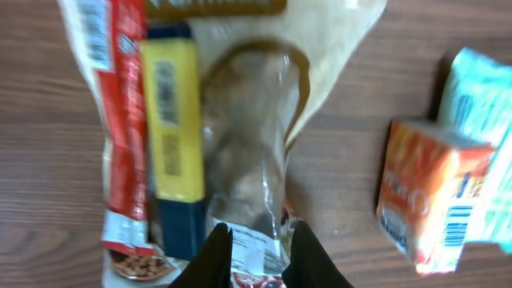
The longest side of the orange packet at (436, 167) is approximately 7.5 cm.
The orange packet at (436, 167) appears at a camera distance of 12.5 cm.
